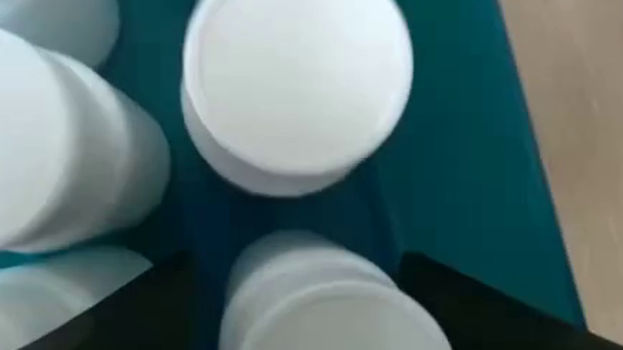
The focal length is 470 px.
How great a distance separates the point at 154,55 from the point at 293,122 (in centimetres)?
8.3

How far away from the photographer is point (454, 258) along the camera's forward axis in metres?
0.143

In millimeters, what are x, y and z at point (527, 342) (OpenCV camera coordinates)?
(30, 24, 68)

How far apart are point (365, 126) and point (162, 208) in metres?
0.082

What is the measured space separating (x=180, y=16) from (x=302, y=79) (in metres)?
0.083

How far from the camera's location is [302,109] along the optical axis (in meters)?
0.072

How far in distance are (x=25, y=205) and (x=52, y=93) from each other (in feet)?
0.056

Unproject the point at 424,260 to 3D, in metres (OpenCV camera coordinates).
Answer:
(0.024, 0.018, 0.102)

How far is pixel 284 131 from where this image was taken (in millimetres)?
71

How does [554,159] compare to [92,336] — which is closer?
[92,336]

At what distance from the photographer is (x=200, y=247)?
0.441ft

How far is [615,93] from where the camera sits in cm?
16.1

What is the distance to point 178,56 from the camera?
0.137 m

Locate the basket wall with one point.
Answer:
[468,144]

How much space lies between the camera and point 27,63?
0.065 meters

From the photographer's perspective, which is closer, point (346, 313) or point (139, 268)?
point (346, 313)

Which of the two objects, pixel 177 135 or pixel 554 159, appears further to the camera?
pixel 554 159

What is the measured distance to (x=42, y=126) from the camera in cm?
6.5
